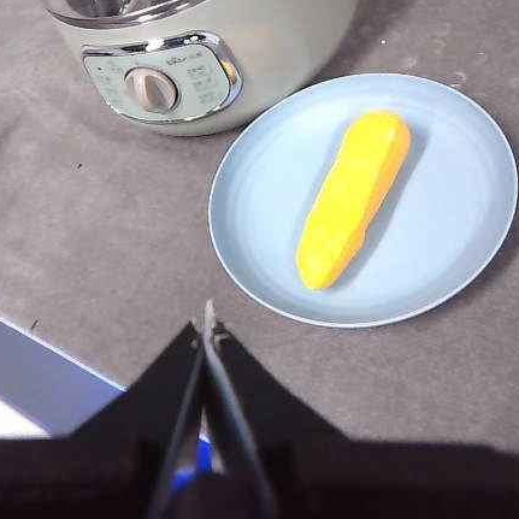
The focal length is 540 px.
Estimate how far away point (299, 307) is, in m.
0.349
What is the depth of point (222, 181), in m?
0.417
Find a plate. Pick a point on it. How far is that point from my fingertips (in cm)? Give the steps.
Where the fingertips would meet: at (205, 333), depth ~ 13.4 cm
Plate: at (461, 243), depth ~ 34.0 cm
Ahead = object depth - fingertip depth = 34.0 - 13.4 = 20.6 cm
Right of the fingertips ~ 15.9 cm
Down from the fingertips ~ -1.6 cm
Total distance = sqrt(ahead**2 + right**2 + down**2) = sqrt(20.6**2 + 15.9**2 + (-1.6)**2) = 26.1 cm
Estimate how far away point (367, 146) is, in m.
0.359
